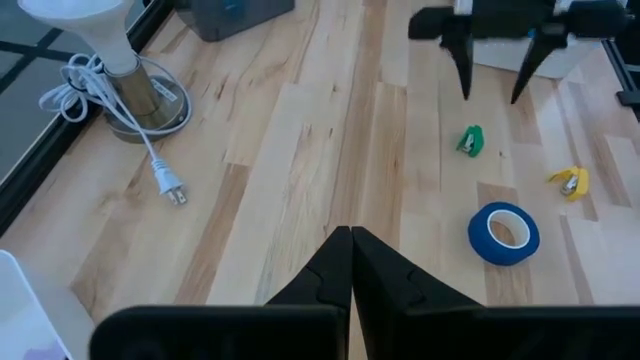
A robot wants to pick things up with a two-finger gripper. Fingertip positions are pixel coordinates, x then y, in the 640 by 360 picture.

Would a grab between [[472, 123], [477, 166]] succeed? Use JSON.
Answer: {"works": true}

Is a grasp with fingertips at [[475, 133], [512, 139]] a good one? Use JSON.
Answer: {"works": false, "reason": "finger_hits_object"}

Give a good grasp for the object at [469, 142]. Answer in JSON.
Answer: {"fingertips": [[453, 142], [487, 143]]}

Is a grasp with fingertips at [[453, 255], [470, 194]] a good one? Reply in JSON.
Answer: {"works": false, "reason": "slips"}

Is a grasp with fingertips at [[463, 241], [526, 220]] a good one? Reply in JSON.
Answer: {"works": true}

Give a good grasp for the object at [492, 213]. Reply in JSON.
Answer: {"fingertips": [[469, 206], [531, 268]]}

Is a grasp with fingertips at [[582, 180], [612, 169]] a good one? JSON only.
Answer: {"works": false, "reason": "finger_hits_object"}

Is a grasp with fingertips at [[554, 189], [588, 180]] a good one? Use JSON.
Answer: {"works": true}

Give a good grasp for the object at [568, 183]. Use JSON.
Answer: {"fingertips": [[552, 187], [591, 183]]}

